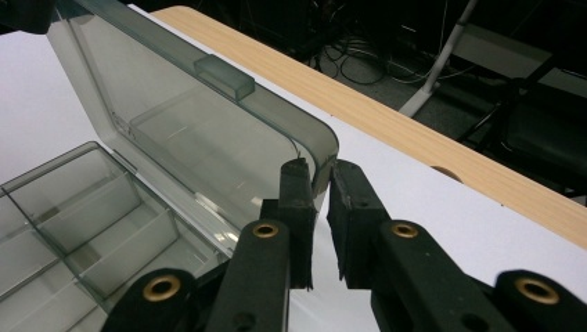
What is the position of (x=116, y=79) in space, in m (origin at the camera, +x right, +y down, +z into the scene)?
(-0.116, -0.057, 0.197)

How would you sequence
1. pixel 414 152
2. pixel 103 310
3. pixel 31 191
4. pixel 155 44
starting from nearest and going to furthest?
pixel 155 44 → pixel 103 310 → pixel 31 191 → pixel 414 152

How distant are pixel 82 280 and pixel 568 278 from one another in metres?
0.37

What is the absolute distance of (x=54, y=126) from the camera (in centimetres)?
30.1

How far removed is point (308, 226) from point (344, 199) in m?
0.01

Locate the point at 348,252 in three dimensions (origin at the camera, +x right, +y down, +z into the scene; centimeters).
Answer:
(1.4, 2.2, 7.5)

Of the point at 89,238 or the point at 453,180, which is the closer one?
the point at 89,238

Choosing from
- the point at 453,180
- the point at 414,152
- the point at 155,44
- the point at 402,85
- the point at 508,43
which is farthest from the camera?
the point at 402,85

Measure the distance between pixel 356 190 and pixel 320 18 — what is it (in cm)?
184.6

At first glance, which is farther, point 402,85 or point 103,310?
point 402,85

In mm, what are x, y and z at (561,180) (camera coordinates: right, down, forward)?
(674, 38, 749)

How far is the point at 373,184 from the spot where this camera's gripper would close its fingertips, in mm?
200

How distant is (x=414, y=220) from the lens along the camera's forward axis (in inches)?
10.86

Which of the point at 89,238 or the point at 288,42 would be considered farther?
the point at 288,42

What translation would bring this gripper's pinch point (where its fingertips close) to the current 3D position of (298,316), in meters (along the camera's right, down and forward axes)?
(-0.005, 0.100, 0.099)

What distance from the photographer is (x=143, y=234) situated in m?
0.20

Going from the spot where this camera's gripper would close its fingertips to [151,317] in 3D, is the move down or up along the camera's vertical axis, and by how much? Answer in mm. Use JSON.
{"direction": "down", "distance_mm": 18}

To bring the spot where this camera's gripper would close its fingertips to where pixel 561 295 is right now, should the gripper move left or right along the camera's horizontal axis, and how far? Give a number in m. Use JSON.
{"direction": "right", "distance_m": 0.039}

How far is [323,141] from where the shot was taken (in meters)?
0.10

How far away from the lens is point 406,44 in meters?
1.86

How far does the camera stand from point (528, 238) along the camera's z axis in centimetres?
27.5

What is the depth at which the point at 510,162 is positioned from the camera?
31.60 inches

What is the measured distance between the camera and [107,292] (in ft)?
0.66

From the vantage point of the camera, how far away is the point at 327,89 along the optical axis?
17.28 inches

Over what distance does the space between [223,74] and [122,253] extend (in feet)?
0.49

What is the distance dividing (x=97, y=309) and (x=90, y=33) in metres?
0.18

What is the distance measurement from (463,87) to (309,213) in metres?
1.94
